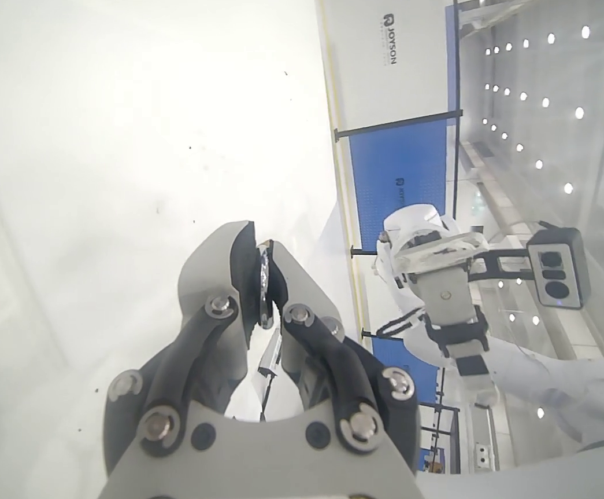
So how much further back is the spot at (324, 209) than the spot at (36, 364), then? 0.514 m
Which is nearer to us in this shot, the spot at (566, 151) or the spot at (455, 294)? the spot at (455, 294)
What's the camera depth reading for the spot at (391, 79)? 2.667 m
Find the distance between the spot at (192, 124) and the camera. 0.226 m
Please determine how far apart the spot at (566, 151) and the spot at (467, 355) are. 6.593 m
